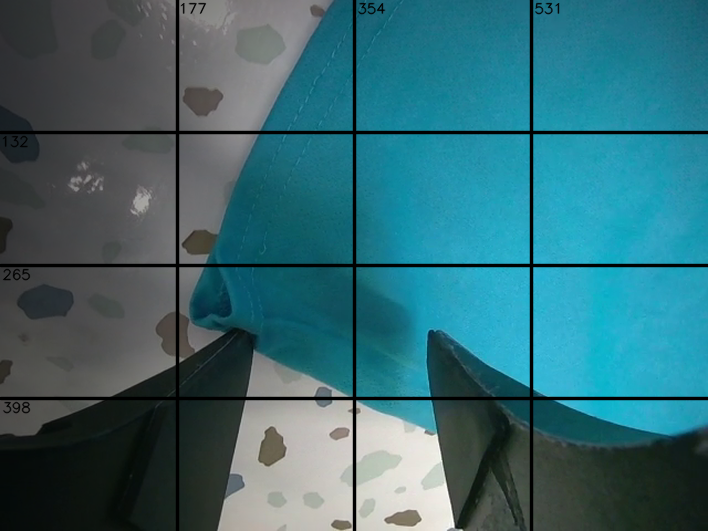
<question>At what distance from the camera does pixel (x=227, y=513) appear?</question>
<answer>Looks like 18.2 cm.</answer>
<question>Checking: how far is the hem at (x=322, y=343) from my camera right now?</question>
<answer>16.3 cm from the camera.</answer>
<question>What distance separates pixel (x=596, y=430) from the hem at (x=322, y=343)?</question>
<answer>I get 10.9 cm.</answer>
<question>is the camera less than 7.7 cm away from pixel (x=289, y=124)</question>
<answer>No</answer>
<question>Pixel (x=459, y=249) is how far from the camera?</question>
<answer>It's roughly 16.3 cm from the lens.</answer>
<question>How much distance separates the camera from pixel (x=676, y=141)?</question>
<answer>Roughly 16.8 cm from the viewpoint.</answer>
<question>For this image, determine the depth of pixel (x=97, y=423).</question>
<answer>7.4 cm, roughly.</answer>
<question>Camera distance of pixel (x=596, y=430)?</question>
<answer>6.7 cm from the camera.</answer>
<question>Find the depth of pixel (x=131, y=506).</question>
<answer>Roughly 7.0 cm.</answer>
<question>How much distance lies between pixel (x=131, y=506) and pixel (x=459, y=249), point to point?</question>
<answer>Roughly 12.8 cm in a straight line.</answer>
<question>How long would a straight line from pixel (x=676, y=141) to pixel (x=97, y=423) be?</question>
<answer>20.9 cm or so.</answer>
